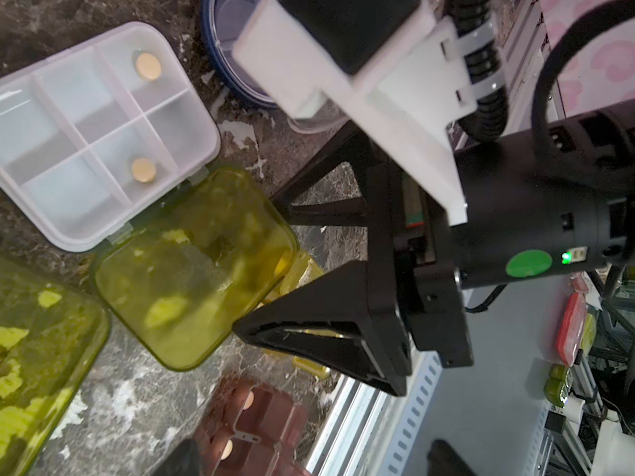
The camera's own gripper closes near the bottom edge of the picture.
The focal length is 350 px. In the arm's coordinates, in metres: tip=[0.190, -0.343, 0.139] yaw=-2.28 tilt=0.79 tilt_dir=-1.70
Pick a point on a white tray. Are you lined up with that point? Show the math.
White tray: at (59, 125)
Where the gripper would land if lowered straight down: (160, 344)
Gap right in the picture ≈ -0.043 m
Gap up in the picture ≈ 0.099 m
Picture right, in the arm's axes = (cos(yaw), sin(yaw)) = (cos(-2.28), sin(-2.28)) = (-0.651, -0.759)
Picture up, in the arm's axes = (-sin(yaw), cos(yaw)) = (0.759, -0.651)
Move = gap right · picture right + gap up · picture up = -0.043 · (-0.651, -0.759) + 0.099 · (0.759, -0.651) = (0.103, -0.032) m
Goal = tip + move = (0.190, -0.343) + (0.103, -0.032) = (0.293, -0.375) m
Length of the move = √(0.103² + (-0.032)²) = 0.108 m
Lined up (within 0.02 m)? 0.108 ≥ 0.02, so no
